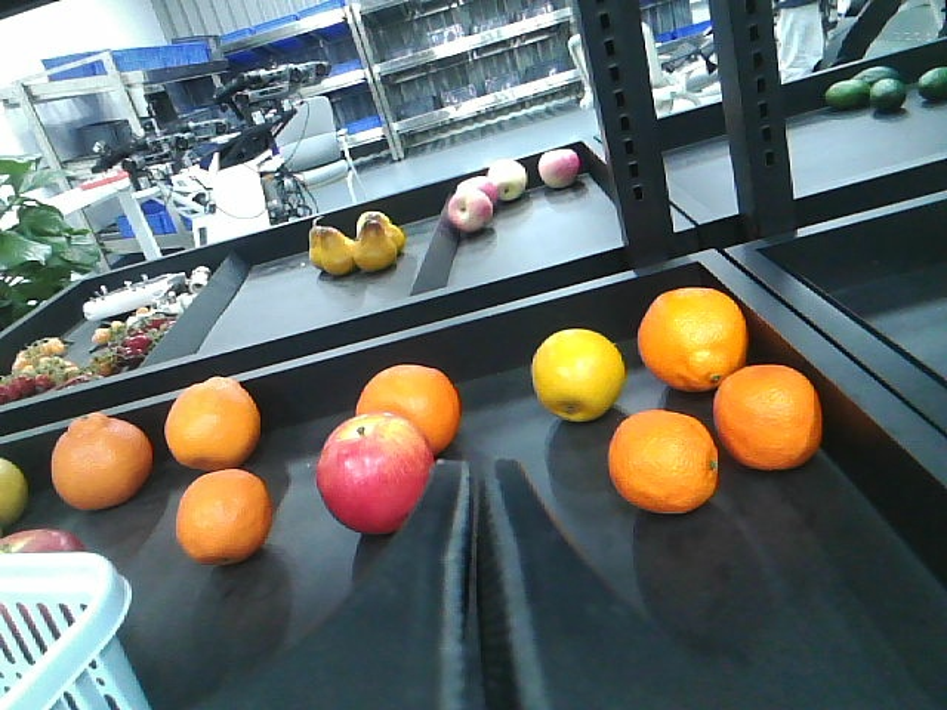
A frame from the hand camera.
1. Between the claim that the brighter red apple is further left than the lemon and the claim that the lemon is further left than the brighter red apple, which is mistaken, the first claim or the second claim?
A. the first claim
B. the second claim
B
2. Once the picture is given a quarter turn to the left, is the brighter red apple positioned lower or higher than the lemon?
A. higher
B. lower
B
